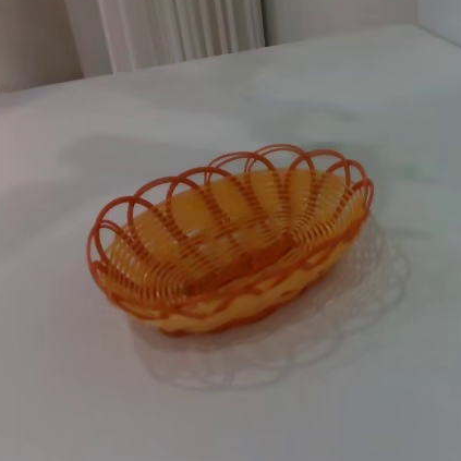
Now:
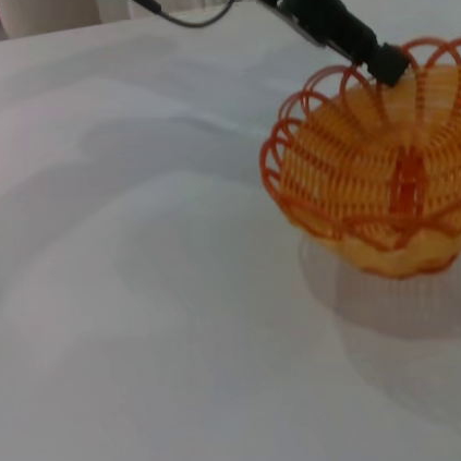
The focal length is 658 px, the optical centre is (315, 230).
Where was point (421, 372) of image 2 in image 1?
[397, 418]
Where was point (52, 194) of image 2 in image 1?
[40, 250]
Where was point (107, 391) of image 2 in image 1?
[96, 445]
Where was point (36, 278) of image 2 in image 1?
[25, 334]
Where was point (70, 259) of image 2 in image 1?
[58, 315]
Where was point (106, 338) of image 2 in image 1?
[94, 392]
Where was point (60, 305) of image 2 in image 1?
[49, 361]
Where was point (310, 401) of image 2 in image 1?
[292, 450]
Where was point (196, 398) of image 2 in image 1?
[183, 450]
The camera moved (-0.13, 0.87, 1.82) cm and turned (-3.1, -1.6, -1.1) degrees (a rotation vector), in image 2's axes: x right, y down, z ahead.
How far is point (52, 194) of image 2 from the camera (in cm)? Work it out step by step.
In image 1: (40, 250)
Lens distortion: small
With the camera's turn undone = (40, 250) rotated by (3.1, 1.6, 1.1) degrees = (61, 209)
Shift in y = 209 - 194 = 15 px
Pixels from centre = 209 - 230 = -21 px
Depth = (focal length · move down - pixels from centre · move ahead) / shift = (658 · 0.87 - (-21) · 1.82) / 15 = (572.46 - (-38.22)) / 15 = 610.68 / 15 = 40.7 cm
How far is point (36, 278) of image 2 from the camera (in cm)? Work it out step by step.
In image 1: (25, 334)
Lens distortion: small
With the camera's turn undone = (25, 334) rotated by (3.1, 1.6, 1.1) degrees = (47, 291)
Shift in y = 291 - 278 = 13 px
Pixels from centre = 291 - 230 = 61 px
Depth = (focal length · move down - pixels from centre · move ahead) / shift = (658 · 0.87 - 61 · 1.82) / 13 = (572.46 - 111.02) / 13 = 461.44 / 13 = 35.5 cm
